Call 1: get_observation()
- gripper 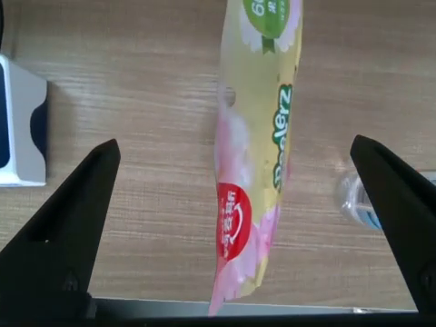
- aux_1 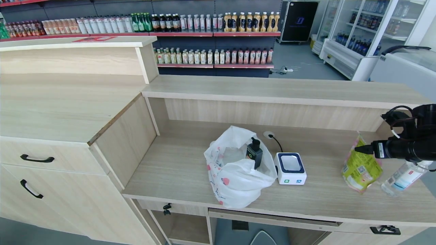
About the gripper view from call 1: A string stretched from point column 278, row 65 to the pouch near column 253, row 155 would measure 0.043 m.
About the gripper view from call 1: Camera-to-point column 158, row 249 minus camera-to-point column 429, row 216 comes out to 0.223 m.
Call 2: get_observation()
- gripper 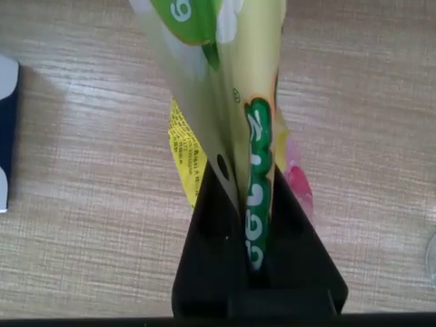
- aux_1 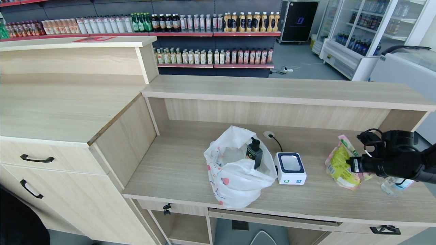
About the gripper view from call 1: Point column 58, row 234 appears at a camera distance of 0.077 m.
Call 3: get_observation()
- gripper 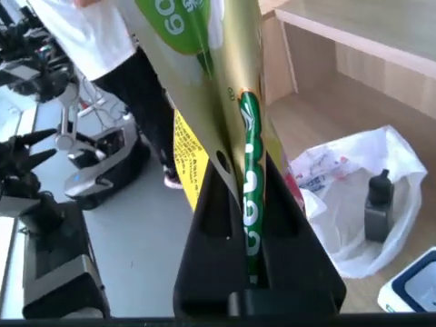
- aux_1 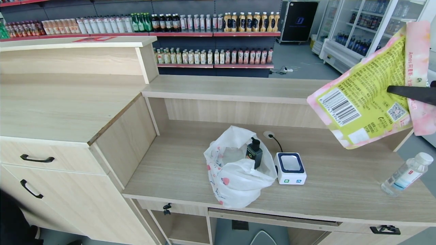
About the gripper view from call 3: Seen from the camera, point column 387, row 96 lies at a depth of 0.730 m.
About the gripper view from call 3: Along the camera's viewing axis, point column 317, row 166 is 0.642 m out.
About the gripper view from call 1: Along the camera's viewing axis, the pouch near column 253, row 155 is 0.131 m out.
